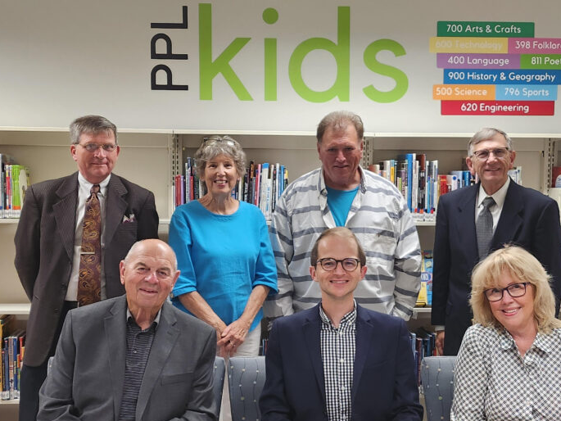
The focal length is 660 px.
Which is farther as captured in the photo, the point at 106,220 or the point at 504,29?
the point at 504,29

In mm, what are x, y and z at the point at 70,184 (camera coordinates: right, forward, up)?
(-909, 2889, 110)

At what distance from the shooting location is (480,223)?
3067 mm

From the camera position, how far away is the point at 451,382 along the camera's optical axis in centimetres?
252

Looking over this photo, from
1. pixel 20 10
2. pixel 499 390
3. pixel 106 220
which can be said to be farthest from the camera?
pixel 20 10

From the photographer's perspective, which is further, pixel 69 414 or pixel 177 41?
pixel 177 41

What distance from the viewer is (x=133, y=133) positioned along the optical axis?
12.4ft

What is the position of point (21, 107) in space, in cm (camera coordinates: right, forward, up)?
(-148, 383, 58)

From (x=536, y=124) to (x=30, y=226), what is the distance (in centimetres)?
296

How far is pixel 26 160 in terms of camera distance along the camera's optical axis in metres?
3.83

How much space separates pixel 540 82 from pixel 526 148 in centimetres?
41

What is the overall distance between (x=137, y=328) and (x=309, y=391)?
0.66 meters

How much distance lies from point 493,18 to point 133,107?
2.20m

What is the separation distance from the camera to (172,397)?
2.28 meters

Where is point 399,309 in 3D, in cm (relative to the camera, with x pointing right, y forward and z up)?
(55, 306, -46)

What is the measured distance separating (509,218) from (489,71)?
140 cm

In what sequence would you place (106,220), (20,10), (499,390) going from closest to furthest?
1. (499,390)
2. (106,220)
3. (20,10)

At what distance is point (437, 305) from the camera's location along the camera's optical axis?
3.16 metres

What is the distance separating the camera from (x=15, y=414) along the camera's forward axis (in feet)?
12.5

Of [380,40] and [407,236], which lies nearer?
[407,236]

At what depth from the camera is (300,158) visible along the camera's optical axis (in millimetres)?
3952

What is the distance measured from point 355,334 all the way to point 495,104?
228 cm

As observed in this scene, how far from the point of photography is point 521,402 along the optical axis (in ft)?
7.14
